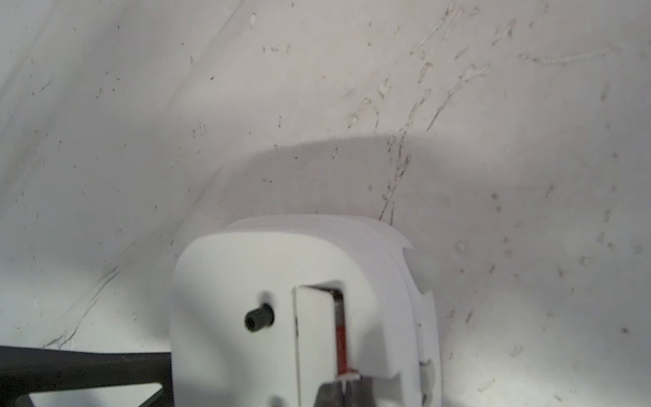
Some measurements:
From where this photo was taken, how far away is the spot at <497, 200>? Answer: It's 4.6 inches away.
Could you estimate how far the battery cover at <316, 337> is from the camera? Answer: 4.3 inches.
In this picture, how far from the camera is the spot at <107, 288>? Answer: Maybe 9.4 inches.
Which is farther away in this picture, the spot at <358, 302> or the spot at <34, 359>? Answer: The spot at <34, 359> lies farther out.
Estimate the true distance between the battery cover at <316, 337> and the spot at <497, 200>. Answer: approx 2.7 inches
